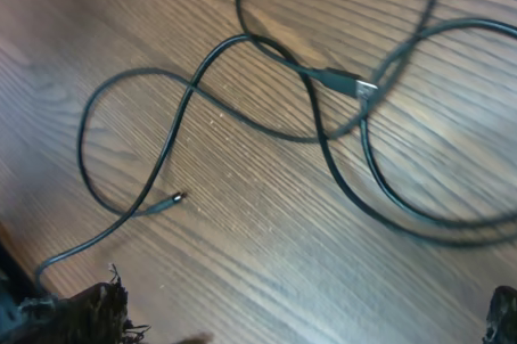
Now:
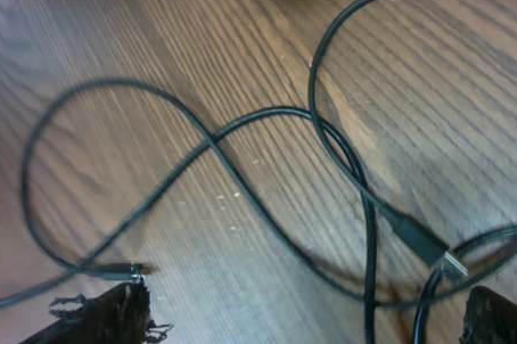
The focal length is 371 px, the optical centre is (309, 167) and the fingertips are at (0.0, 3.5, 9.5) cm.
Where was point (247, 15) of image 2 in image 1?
out of view
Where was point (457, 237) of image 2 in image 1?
[369, 70]
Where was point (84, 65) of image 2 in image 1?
[93, 79]
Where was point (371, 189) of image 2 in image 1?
[302, 66]
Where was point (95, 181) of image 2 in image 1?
[129, 153]
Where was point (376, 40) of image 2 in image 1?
out of view
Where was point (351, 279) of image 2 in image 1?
[311, 133]
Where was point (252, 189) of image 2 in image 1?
[229, 106]
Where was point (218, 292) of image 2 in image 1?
[232, 187]
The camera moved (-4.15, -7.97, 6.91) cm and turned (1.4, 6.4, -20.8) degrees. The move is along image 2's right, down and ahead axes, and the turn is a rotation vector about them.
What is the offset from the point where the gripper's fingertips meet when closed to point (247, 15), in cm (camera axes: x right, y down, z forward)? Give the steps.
Same point in image 1: out of view, so can't triangulate
Depth by eye: about 23.4 cm
Right of the camera = (x - centre x) * depth / focal length = (247 - 309) * 23.4 / 371 = -3.9 cm
Down from the camera = (y - centre y) * depth / focal length = (15 - 167) * 23.4 / 371 = -9.6 cm
Offset = (right, down, depth) - fingertips = (-3.9, -9.6, 23.4) - (0.0, 3.5, 9.5) = (-3.9, -13.1, 13.9) cm
Would closing now pinch that exact spot? no
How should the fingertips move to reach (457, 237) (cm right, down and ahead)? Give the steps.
Same point in image 1: (369, 70)
Lens distortion: small
Corrected for the turn = (369, 70) rotated by (-1.4, -6.4, 20.8) degrees = (356, 101)
Disparity in y = 101 - 237 = -136 px
Pixels from centre = 101 - 167 = -66 px
Depth = (focal length * move down - pixels from centre * move ahead) / disparity = (371 * (-7.97) - (-66) * 6.91) / (-136) = (-2956.87 - (-456.06)) / (-136) = -2500.81 / (-136) = 18.4 cm
Right of the camera = (x - centre x) * depth / focal length = (457 - 309) * 18.4 / 371 = 7.3 cm
Down from the camera = (y - centre y) * depth / focal length = (237 - 167) * 18.4 / 371 = 3.5 cm
Offset = (right, down, depth) - fingertips = (7.3, 3.5, 18.4) - (0.0, 3.5, 9.5) = (7.3, 0.0, 8.9) cm
Would closing now pinch that exact spot? no
